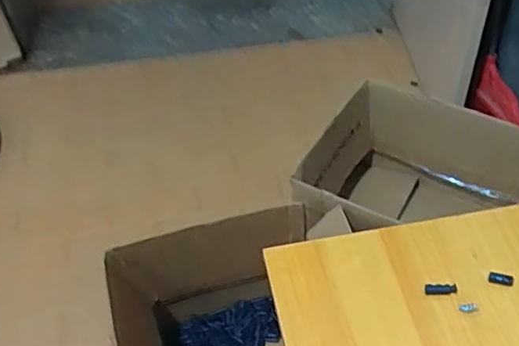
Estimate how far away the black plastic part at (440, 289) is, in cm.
44.0
